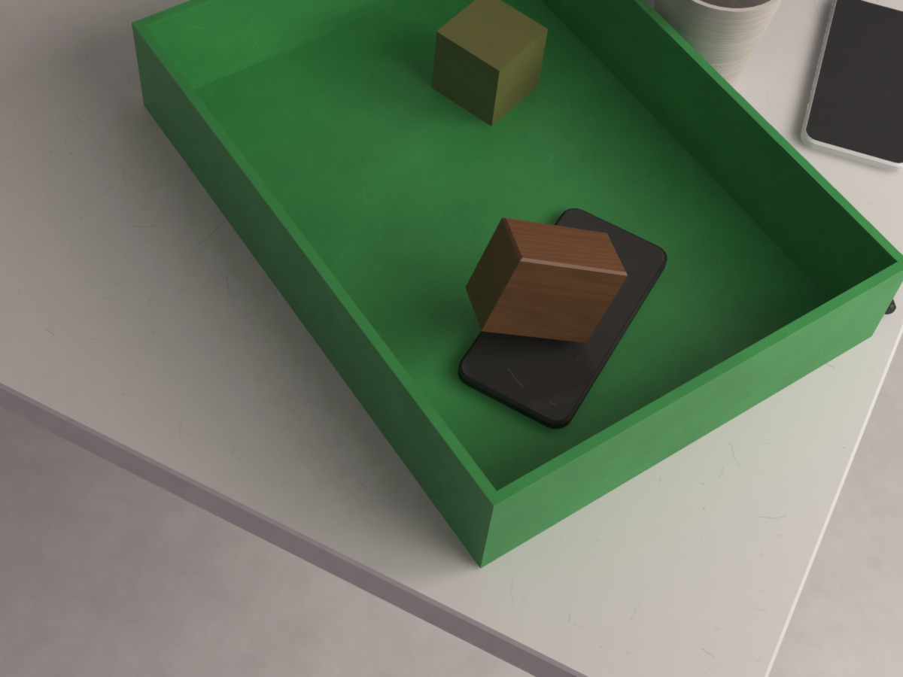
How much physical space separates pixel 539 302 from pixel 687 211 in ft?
0.56

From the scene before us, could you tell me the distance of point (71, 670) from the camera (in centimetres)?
143.5

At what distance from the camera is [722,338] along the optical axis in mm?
885

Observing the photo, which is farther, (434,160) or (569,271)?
(434,160)

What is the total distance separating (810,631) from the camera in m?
1.52

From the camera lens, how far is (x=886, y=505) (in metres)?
1.61

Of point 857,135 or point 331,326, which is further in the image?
point 857,135

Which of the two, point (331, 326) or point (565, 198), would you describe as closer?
point (331, 326)

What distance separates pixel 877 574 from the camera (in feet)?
5.13

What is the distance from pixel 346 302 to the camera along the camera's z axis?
2.597ft

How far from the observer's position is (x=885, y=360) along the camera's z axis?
0.89 meters

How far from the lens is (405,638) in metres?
1.48

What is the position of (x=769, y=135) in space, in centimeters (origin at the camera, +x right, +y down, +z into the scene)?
(19.7, -12.6, 88.7)

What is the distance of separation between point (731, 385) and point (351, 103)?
1.103 feet

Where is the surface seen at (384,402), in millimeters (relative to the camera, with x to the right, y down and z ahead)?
(-37, 36, 803)

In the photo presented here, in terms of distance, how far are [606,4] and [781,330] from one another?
0.29 metres

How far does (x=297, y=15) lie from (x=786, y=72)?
35.0 cm
